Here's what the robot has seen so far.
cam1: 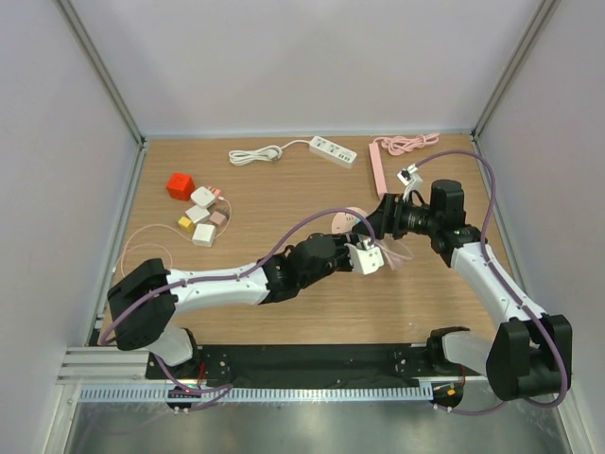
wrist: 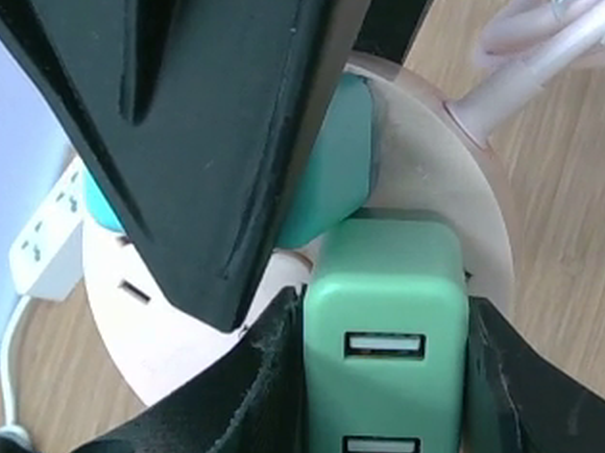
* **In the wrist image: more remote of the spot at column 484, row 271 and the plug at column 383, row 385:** the spot at column 484, row 271
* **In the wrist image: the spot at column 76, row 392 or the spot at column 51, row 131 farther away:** the spot at column 51, row 131
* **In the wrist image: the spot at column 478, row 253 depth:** 6 in
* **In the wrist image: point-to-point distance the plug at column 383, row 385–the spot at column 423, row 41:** 12 in
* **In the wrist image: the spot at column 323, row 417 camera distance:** 5 in
